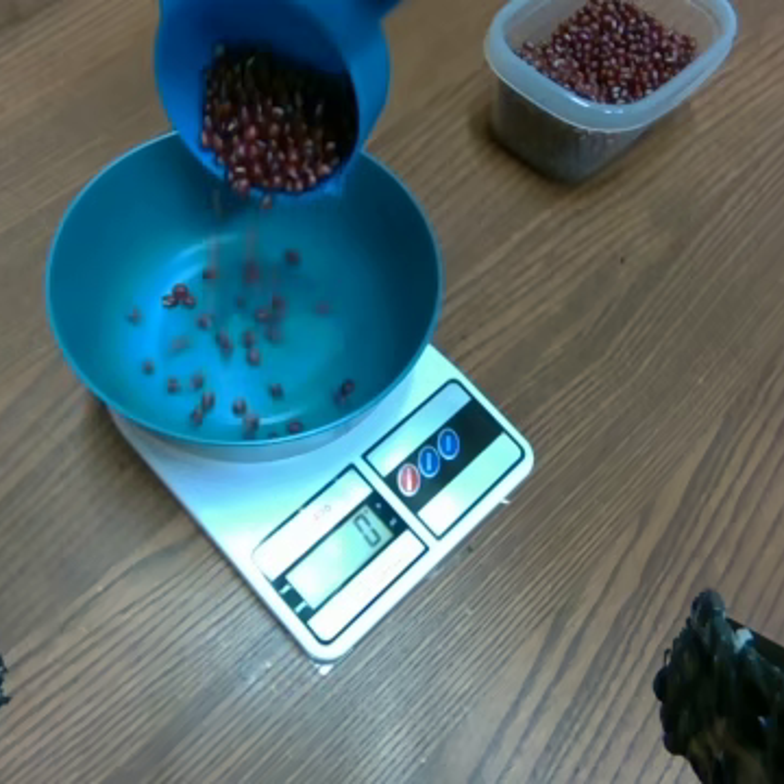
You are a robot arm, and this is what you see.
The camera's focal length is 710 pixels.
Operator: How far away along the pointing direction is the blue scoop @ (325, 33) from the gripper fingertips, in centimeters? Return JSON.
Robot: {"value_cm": 19.2}
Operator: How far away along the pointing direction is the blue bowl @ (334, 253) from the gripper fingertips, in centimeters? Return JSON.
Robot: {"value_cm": 29.6}
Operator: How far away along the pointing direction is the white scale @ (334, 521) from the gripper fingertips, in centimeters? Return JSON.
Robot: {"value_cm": 20.6}
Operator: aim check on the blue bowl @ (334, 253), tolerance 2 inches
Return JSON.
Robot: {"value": true}
